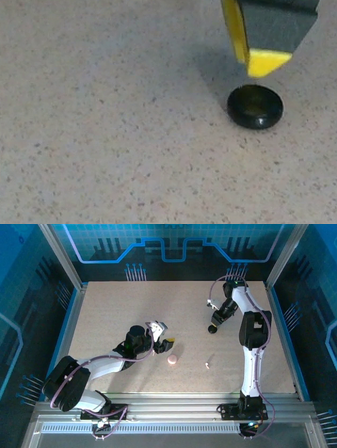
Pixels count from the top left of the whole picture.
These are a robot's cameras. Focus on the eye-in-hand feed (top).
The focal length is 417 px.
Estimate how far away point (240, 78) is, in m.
0.413
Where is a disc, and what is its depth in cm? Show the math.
Pixel: (255, 106)
Opposite edges: (226, 107), (283, 107)
Apparent span = 283 - 226 = 57 px
True span ≈ 4.9 cm
Depth = focal length · true span / apparent span = 417 · 4.9 / 57 = 35.8 cm
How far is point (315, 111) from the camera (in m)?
0.382
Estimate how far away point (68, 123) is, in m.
0.353
